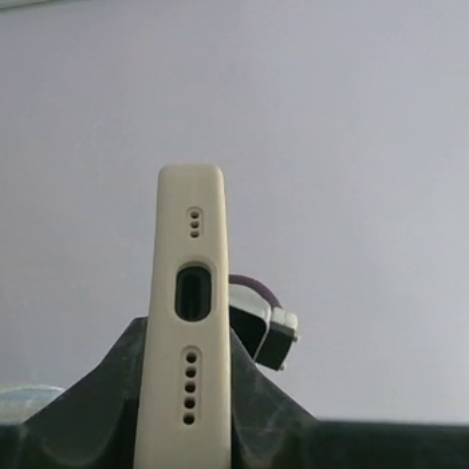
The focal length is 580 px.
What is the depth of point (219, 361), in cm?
8.9
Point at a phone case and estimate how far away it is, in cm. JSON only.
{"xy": [188, 244], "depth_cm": 10.6}
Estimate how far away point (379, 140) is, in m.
0.80
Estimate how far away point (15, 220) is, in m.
0.83
